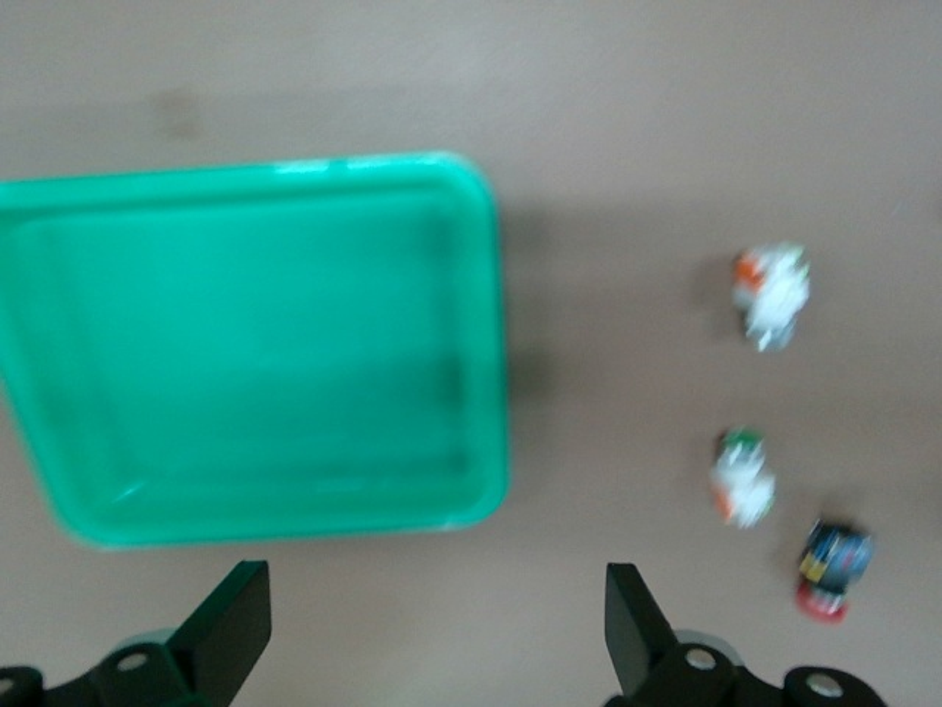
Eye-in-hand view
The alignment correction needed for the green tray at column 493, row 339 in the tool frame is 22 millimetres to the right and 56 millimetres up.
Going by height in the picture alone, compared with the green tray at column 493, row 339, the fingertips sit lower.
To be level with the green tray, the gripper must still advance 225 millimetres.
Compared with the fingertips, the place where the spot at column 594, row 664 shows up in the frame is lower.
